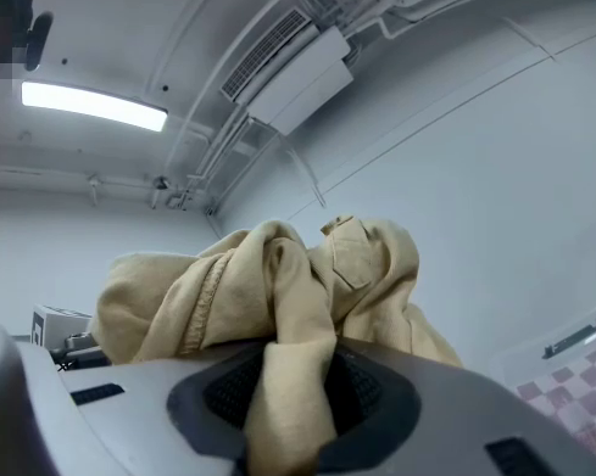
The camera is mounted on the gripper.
Looking at this photo, would you say point (347, 199) is nearer to the camera than point (434, 272)?
no
Would you say point (329, 179) sits under 2.3 metres away from the camera?
yes
How much farther from the viewer is point (351, 89) than point (434, 102)? Use m. Leave out the unit.
0.45
What depth does the camera see point (345, 210) at? Use m. Leave out the unit.
1.53
I want to know how far point (291, 123) is from the camera. Use m. Leave out the unit.
1.62
Point (291, 123) is how far from point (347, 199)? Use m. Leave out the unit.
0.92
What distance is there between point (345, 210) and point (434, 272)? Use m. Leave out the unit.
0.84
